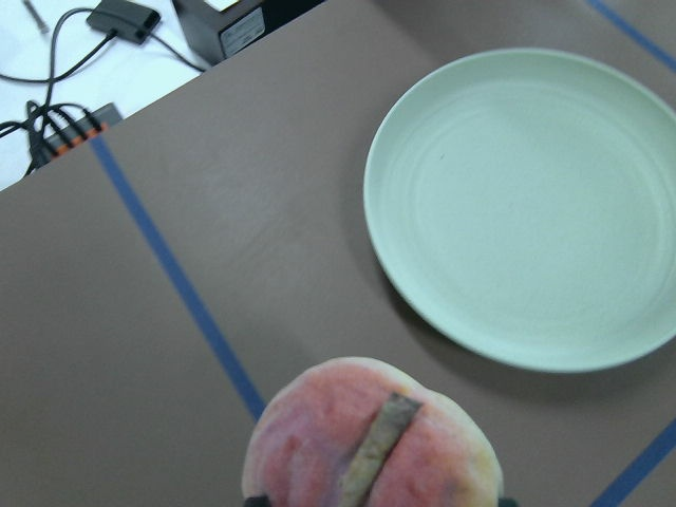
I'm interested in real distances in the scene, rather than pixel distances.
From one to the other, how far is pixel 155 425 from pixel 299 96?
0.256 m

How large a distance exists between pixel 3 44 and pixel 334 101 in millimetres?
475

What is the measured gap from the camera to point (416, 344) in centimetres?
30.5

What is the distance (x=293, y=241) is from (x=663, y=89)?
0.305 metres

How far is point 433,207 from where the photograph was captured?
13.14 inches

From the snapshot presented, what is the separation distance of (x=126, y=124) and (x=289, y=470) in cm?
32.3

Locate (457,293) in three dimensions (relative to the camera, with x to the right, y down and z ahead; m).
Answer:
(0.075, 0.026, 0.305)

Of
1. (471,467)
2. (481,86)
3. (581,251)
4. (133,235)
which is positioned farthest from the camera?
(481,86)

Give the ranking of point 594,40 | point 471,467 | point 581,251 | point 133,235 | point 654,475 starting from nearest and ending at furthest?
point 471,467, point 654,475, point 581,251, point 133,235, point 594,40

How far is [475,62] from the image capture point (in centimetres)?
36.2

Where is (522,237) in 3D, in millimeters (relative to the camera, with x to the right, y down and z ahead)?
(121, -10, 322)

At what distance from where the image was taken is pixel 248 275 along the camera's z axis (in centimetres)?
32.7

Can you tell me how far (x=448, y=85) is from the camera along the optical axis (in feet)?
1.179

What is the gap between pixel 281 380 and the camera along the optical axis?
0.983ft

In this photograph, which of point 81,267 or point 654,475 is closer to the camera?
point 654,475

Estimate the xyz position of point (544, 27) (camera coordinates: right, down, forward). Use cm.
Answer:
(16.9, -18.3, 39.8)

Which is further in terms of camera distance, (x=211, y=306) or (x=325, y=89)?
(x=325, y=89)

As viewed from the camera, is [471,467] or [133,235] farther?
[133,235]

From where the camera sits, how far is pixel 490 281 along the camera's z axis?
0.308m

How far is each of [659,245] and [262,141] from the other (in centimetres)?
28.1

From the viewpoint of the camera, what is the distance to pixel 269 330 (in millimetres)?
312

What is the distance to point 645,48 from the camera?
385 mm

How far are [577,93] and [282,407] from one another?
1.070 ft
